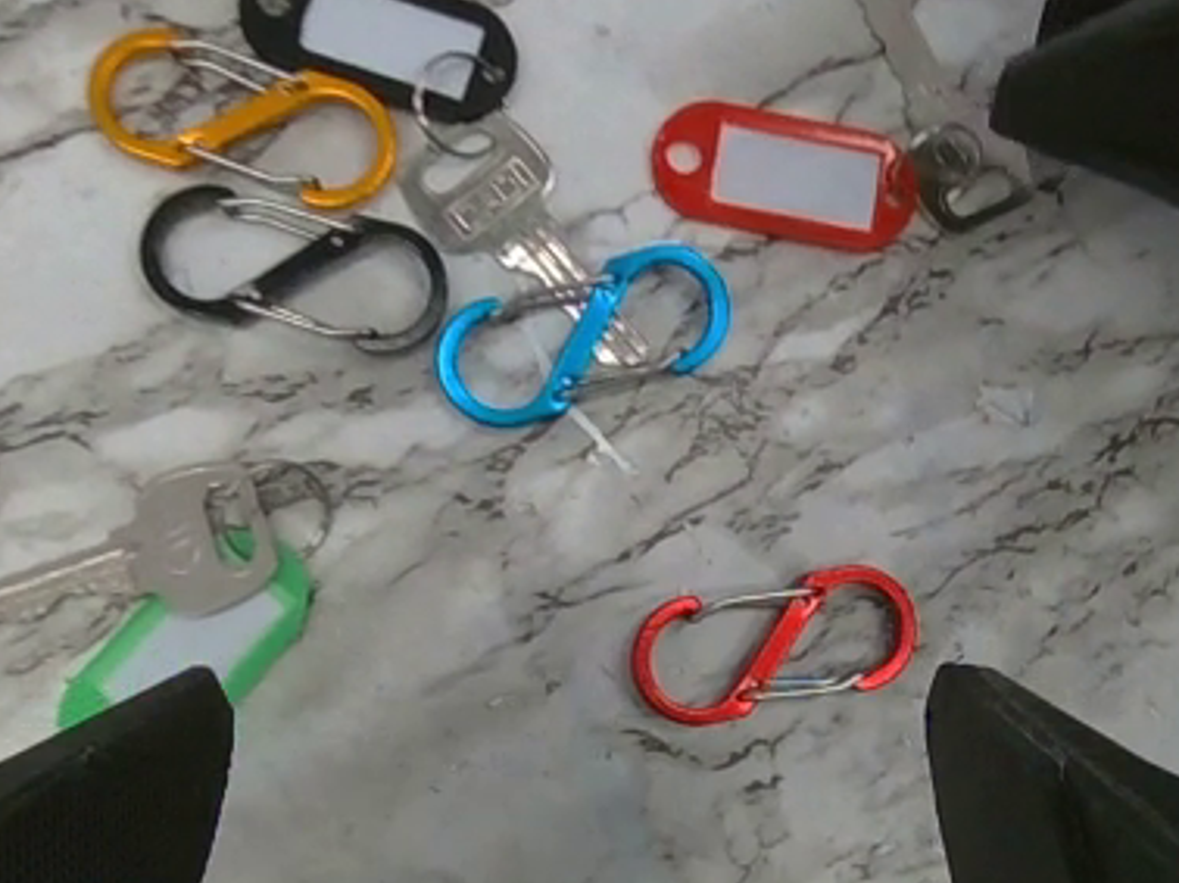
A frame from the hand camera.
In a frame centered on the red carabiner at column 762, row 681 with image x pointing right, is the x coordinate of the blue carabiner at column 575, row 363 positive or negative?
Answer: negative
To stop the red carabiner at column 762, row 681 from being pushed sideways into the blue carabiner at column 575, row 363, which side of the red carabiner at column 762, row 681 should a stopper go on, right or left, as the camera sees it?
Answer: left
